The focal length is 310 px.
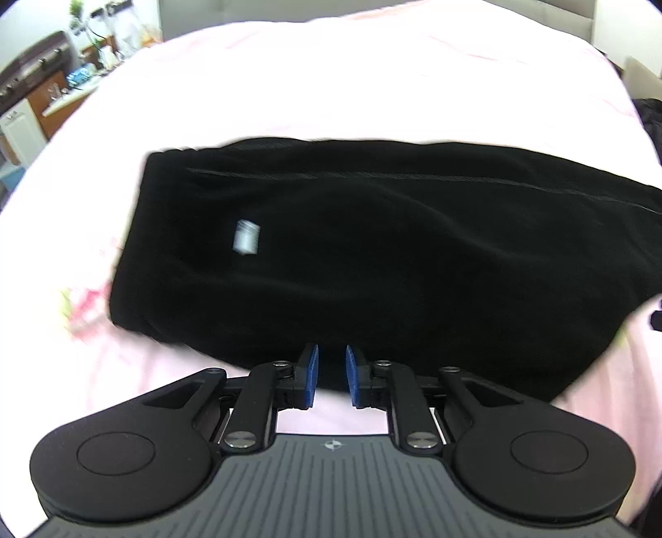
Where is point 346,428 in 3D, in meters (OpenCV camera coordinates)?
(0.010, 0.109, 0.205)

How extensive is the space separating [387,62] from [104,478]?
75.1 centimetres

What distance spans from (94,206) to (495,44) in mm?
1048

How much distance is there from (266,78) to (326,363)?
572 mm

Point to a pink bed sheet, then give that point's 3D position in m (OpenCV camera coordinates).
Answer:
(289, 83), at (-0.084, -0.372, 0.505)

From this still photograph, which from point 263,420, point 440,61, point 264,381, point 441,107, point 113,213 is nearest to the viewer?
point 263,420

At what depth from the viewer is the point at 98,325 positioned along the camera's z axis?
25.3 centimetres

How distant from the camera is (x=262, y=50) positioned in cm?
59.9

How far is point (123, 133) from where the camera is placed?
0.45 meters

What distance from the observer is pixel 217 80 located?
53.2 cm

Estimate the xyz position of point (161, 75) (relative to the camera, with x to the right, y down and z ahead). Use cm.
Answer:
(-44.4, -52.1, 57.9)

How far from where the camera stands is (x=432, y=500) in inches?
1.69

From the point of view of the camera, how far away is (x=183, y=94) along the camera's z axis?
51.4 cm

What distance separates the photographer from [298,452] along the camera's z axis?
0.06 m

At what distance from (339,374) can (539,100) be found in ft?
2.52

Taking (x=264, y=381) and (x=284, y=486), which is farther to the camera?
(x=264, y=381)

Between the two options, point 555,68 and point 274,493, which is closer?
point 274,493

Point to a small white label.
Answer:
(246, 237)

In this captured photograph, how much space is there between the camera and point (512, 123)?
448 millimetres
